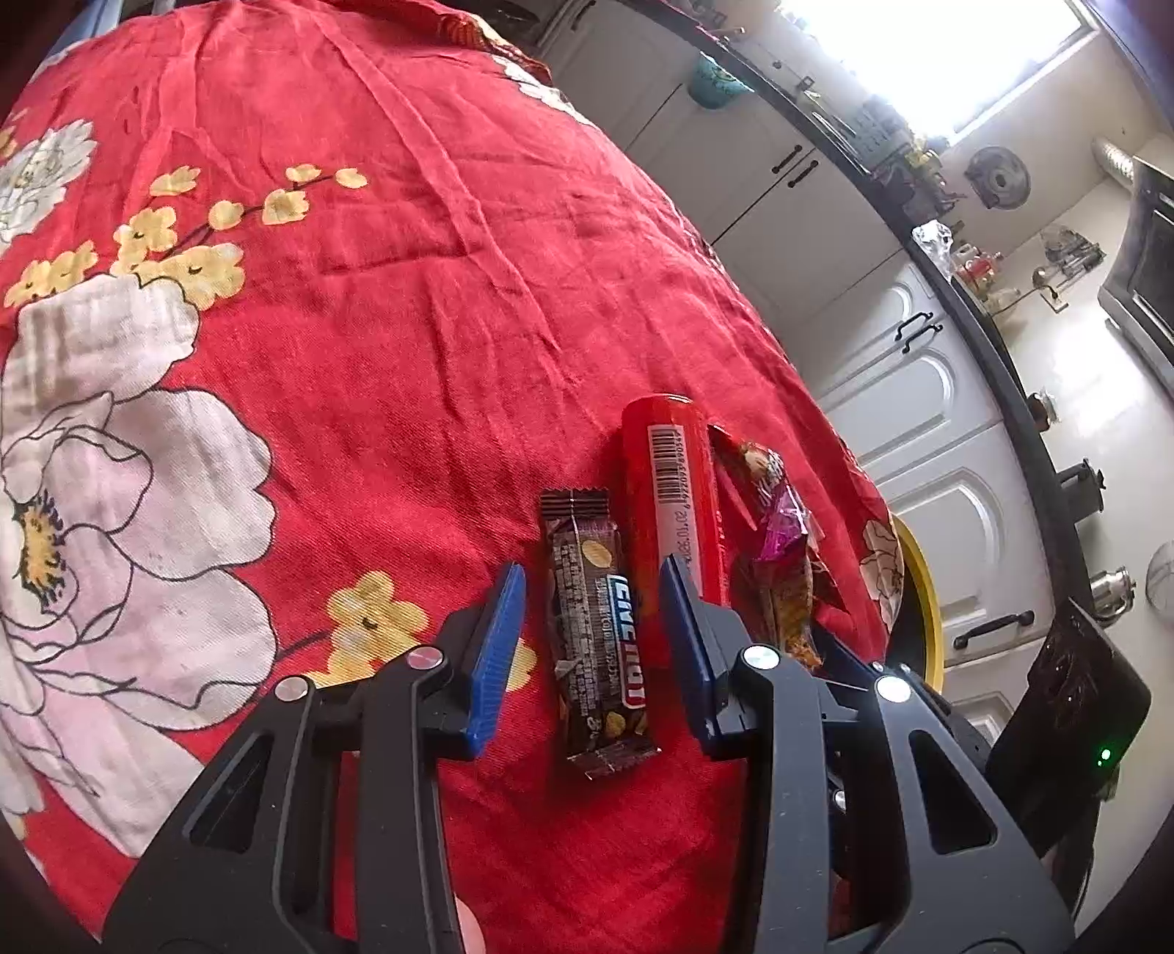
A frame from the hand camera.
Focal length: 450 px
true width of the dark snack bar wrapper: 0.9 in
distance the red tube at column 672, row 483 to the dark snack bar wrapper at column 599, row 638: 2.0 in
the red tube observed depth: 5.4 in
